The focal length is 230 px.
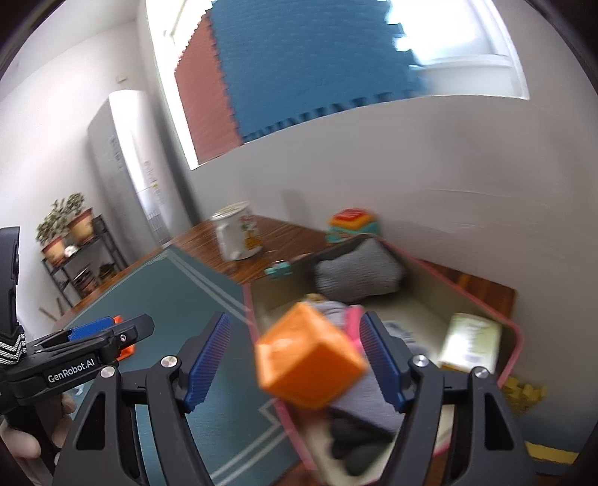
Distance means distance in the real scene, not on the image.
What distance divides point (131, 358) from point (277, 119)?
0.56 metres

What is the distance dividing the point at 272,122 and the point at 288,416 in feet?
1.79

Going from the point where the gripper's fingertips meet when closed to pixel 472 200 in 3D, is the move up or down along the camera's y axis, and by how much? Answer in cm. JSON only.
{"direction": "up", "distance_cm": 9.7}

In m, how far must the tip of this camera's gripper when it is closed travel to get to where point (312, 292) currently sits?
0.18

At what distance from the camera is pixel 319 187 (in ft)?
1.36

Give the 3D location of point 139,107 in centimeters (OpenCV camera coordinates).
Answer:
(-100.5, -96.0, 101.5)

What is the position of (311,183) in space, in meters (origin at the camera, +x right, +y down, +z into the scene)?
(0.035, -0.136, 0.426)

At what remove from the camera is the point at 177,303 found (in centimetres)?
38.6

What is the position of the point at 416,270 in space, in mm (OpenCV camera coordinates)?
(130, 17, 217)

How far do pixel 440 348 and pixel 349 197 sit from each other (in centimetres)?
26.9

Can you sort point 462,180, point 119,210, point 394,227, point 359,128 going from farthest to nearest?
point 119,210 > point 394,227 > point 359,128 > point 462,180

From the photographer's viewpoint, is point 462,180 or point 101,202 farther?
point 101,202

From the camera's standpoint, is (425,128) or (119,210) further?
(119,210)

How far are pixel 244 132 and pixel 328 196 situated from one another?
1.201 feet

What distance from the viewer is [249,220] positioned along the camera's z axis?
45.3 cm

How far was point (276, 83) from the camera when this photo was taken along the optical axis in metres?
0.39

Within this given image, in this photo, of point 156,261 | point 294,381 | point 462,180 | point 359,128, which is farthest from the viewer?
point 156,261

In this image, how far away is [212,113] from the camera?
67.6cm

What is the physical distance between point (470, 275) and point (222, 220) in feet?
1.40

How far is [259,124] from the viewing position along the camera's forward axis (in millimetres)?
514

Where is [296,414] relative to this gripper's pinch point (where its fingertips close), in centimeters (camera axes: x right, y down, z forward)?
(0.2, 10.3, 3.6)

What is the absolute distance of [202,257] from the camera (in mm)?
545

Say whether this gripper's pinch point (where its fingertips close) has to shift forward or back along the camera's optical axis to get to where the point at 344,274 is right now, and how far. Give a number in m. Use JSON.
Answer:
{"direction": "forward", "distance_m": 0.118}

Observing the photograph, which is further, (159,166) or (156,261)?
(159,166)

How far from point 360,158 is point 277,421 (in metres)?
0.34

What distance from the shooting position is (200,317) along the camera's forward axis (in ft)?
1.08

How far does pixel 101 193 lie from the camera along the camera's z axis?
129.5 centimetres
